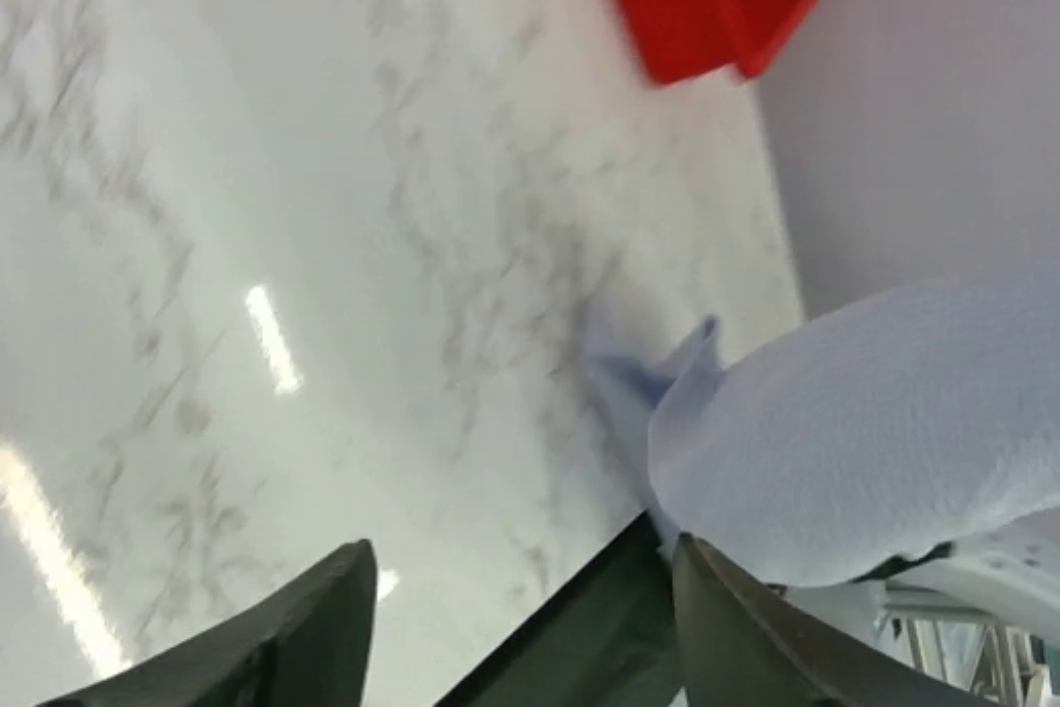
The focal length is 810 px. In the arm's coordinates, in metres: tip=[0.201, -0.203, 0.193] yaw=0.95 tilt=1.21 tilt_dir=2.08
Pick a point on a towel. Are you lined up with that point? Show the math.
Towel: pixel (819, 480)
Going straight down, the gripper lands at: (113, 559)
Gap right in the image ≈ 0.197 m
Gap up in the image ≈ 0.029 m
Image right, in the arm's axes = (cos(yaw), sin(yaw)) = (cos(0.95), sin(0.95)) = (0.582, 0.813)
Image up, in the arm's axes = (-sin(yaw), cos(yaw)) = (-0.813, 0.582)
Move = gap right × image right + gap up × image up = 0.197 × (0.582, 0.813) + 0.029 × (-0.813, 0.582) = (0.091, 0.177) m
Goal = tip + move = (0.201, -0.203) + (0.091, 0.177) = (0.292, -0.026) m
Distance to move = √(0.091² + 0.177²) = 0.199 m
Lined up (within 0.02 m)? 0.199 ≥ 0.02, so no
